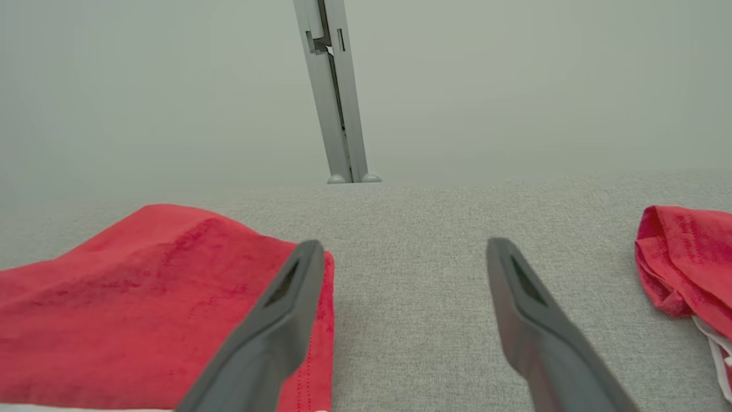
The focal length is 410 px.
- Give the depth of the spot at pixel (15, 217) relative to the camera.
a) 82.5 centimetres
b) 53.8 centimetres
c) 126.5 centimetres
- b) 53.8 centimetres
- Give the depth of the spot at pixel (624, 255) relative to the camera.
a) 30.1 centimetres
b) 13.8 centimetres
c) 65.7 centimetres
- a) 30.1 centimetres
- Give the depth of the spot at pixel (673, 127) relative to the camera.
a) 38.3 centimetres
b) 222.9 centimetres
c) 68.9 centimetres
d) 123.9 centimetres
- c) 68.9 centimetres
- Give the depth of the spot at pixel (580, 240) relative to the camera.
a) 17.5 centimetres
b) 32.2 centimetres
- b) 32.2 centimetres
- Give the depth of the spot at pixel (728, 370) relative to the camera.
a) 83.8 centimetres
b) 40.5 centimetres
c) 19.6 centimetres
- c) 19.6 centimetres
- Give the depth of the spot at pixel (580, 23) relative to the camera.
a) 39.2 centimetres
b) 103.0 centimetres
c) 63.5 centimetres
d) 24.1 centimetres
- c) 63.5 centimetres
